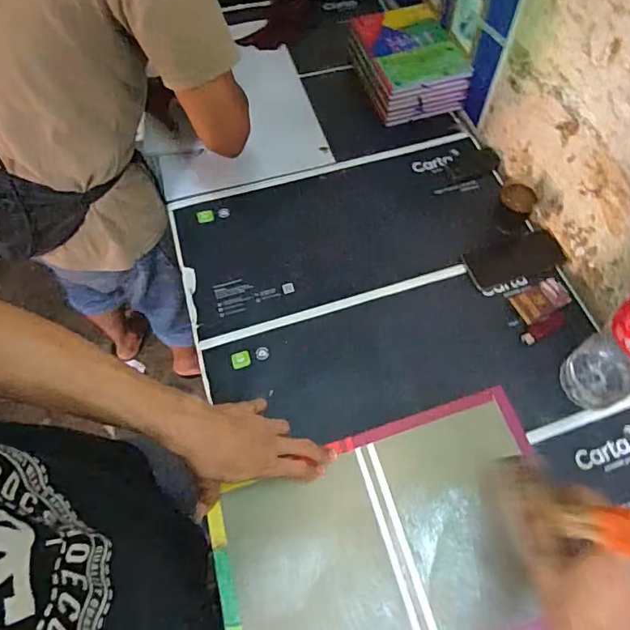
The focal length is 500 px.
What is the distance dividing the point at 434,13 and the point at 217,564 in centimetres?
110.8

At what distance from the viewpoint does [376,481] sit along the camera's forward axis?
0.579 metres

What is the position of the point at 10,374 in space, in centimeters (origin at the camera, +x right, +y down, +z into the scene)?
(-24.2, 4.4, 42.3)

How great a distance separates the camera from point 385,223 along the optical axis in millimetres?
907

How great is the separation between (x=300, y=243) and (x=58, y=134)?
1.320 feet

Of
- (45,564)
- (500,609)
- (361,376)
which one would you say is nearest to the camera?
(45,564)

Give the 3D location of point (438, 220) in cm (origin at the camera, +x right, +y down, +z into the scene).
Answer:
(23.4, -18.1, 90.0)

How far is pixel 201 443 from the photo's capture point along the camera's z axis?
18.81 inches

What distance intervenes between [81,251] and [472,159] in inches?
28.99

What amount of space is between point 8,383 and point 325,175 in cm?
68.9

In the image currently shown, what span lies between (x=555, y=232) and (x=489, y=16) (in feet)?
1.423

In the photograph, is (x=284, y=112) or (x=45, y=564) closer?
(x=45, y=564)

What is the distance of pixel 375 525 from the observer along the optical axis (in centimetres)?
56.3

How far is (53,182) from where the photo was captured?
723mm

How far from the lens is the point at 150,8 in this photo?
52.9cm

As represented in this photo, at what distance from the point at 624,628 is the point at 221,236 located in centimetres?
76.2

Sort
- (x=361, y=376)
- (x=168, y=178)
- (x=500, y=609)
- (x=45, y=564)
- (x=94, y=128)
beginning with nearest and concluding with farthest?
(x=45, y=564) < (x=500, y=609) < (x=94, y=128) < (x=361, y=376) < (x=168, y=178)

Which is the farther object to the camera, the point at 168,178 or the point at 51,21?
the point at 168,178

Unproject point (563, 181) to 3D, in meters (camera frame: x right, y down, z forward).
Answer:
(0.419, -0.227, 0.788)

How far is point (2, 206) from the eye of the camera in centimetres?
73.7

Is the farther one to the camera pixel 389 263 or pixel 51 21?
pixel 389 263

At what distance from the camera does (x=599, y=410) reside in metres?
0.721

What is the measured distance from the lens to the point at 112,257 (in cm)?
85.2
